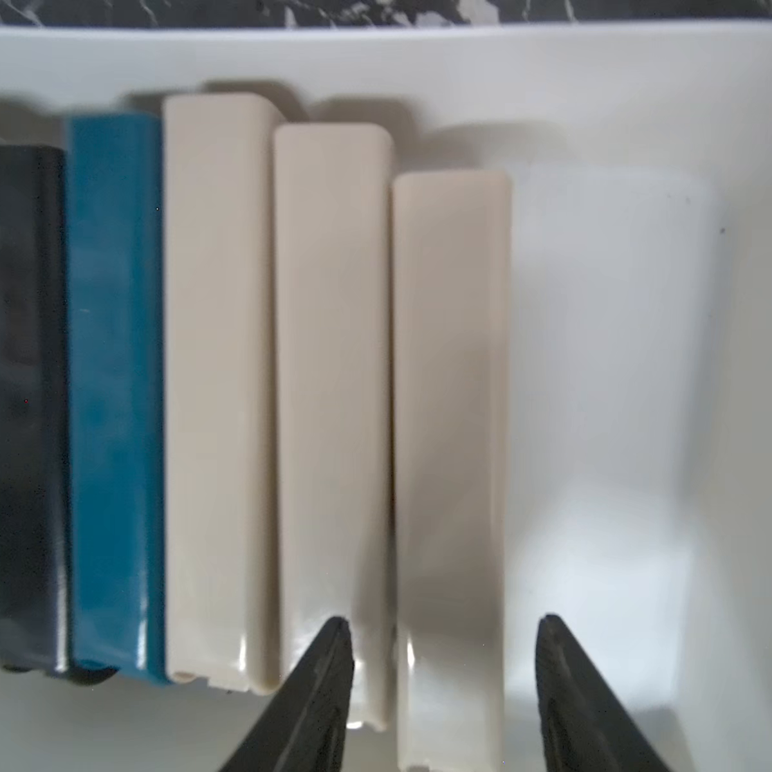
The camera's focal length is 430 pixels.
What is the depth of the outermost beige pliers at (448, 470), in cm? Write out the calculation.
Physical size: about 2.4 cm
Edge pixels: (394, 470), (503, 470)
Apparent size = 503 - 394 = 109 px
Distance from the camera = focal length * physical size / apparent size = 430 * 2.4 / 109 = 9.5 cm
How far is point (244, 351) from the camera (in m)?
0.10
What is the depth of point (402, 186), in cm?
9.3
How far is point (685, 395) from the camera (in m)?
0.12
